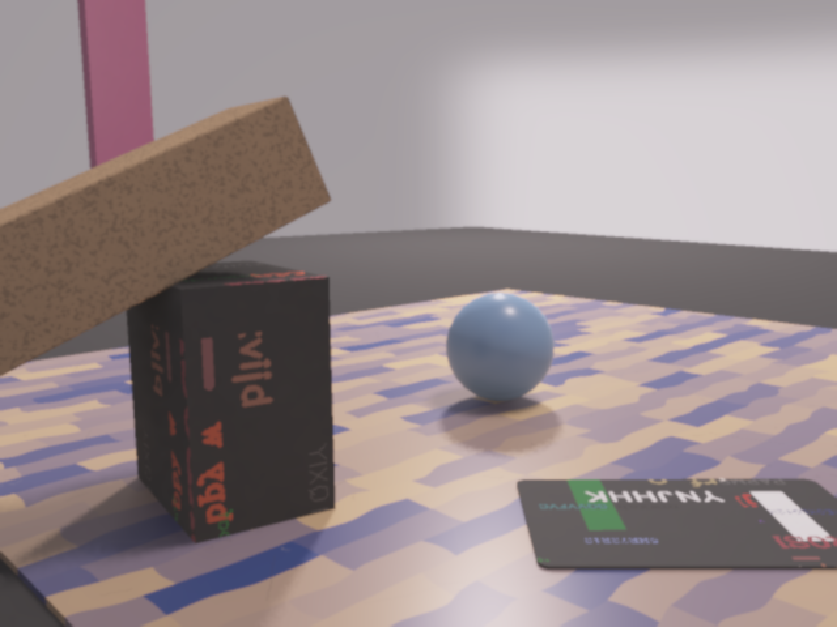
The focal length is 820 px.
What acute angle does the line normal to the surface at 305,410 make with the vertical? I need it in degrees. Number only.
90
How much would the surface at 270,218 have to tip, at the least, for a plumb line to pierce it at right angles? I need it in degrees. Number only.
90
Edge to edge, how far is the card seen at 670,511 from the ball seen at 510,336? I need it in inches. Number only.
3
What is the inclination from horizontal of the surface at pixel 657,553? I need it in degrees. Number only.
0
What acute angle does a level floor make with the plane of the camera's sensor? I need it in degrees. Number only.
80
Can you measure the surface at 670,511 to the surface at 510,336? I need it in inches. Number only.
4
